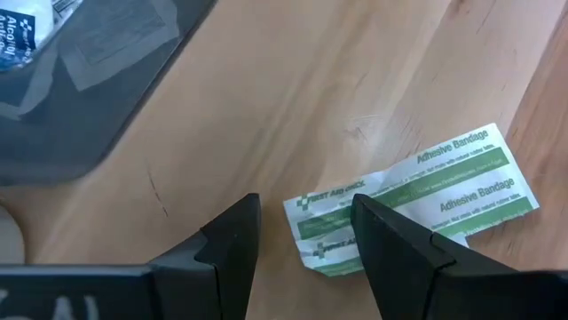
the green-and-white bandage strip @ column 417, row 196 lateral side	right
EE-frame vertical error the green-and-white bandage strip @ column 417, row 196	up 0.3 inches
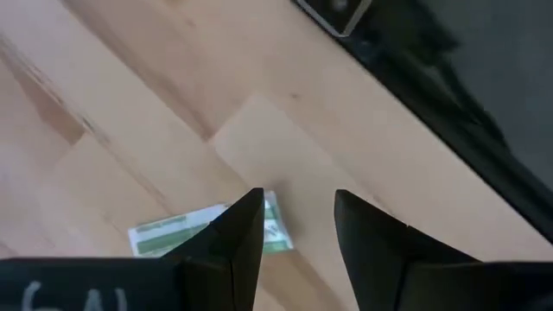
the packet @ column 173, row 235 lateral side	left
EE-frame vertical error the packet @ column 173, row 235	down 1.7 inches
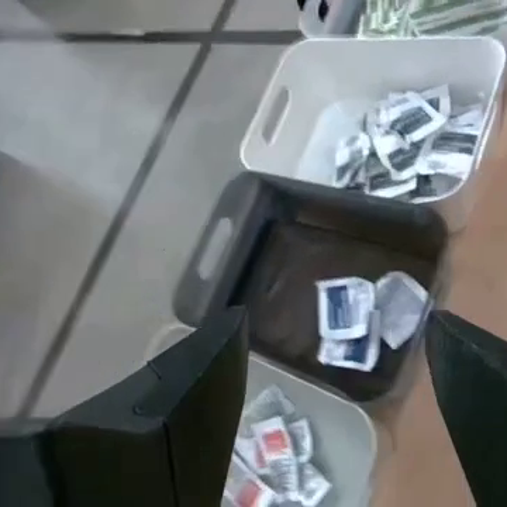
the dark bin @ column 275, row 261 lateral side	left
